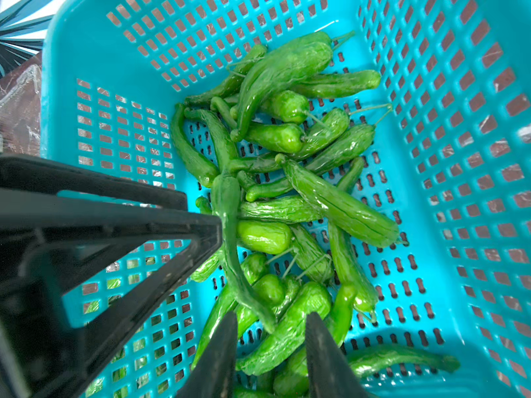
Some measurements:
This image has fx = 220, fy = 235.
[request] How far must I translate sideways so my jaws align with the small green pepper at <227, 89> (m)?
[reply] Something like 0.044 m left.
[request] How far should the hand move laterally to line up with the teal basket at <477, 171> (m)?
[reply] 0.106 m right.
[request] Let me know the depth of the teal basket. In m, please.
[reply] Close to 0.115 m.
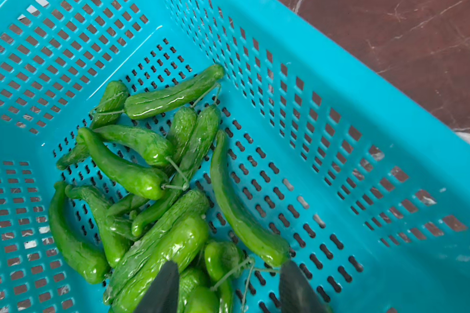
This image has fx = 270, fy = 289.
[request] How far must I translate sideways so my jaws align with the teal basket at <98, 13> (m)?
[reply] Something like 0.128 m left.
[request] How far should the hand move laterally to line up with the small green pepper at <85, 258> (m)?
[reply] 0.113 m left.
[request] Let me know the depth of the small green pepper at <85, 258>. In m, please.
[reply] Close to 0.214 m.
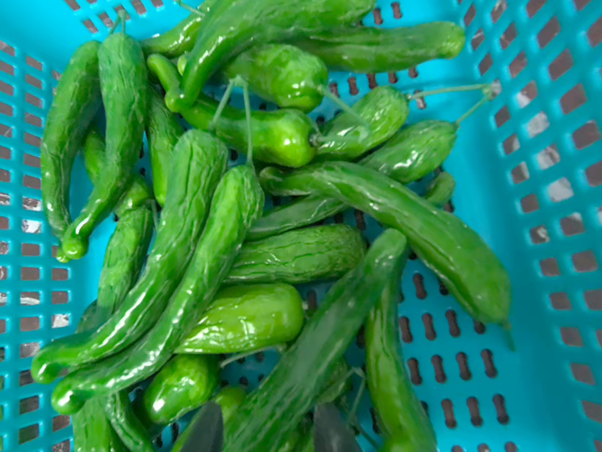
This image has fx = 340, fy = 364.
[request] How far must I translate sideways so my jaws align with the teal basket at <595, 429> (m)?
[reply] Something like 0.106 m right.
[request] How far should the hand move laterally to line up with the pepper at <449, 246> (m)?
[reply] 0.064 m right.
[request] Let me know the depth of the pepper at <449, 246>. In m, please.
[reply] Close to 0.120 m.
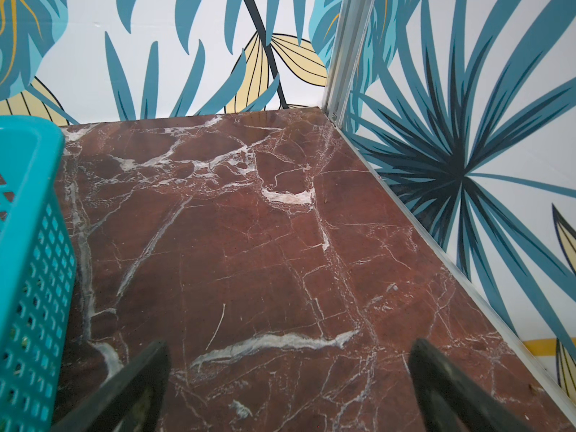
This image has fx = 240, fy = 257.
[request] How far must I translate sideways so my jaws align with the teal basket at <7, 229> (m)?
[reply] Something like 0.133 m left.
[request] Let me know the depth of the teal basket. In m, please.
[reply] Close to 0.114 m.
